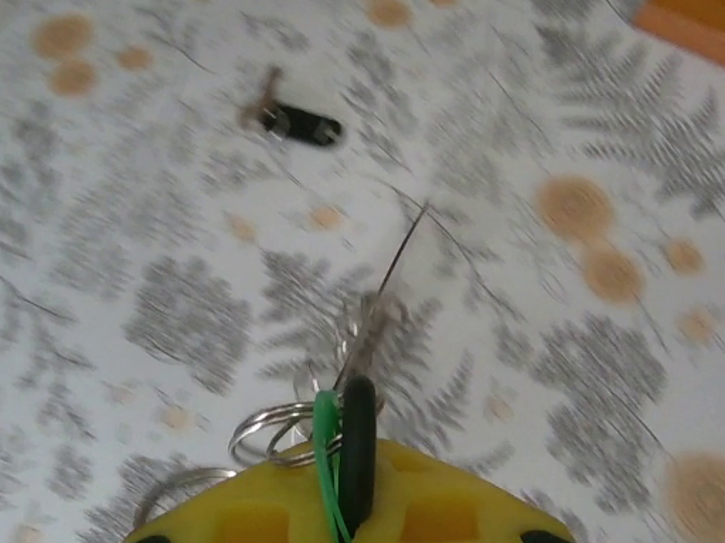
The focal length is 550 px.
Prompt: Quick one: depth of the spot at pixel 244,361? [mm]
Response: roughly 253mm

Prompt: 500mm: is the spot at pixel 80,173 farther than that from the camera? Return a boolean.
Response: false

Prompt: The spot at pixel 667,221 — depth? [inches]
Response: roughly 11.5in

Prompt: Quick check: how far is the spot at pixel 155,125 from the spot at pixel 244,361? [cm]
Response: roughly 15.4cm

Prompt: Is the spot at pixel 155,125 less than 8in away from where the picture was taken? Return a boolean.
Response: false

